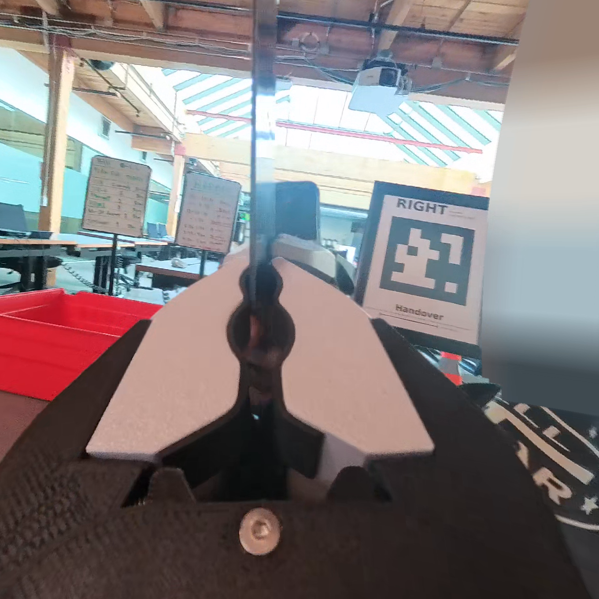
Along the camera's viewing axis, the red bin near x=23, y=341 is 39.3 cm out.
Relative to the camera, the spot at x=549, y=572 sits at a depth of 5.4 cm.
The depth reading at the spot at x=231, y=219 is 156.7 cm.
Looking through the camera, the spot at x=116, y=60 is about 396.1 cm away.
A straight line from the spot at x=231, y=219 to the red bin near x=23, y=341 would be 124.4 cm long.
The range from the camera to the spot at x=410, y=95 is 409.6 cm.
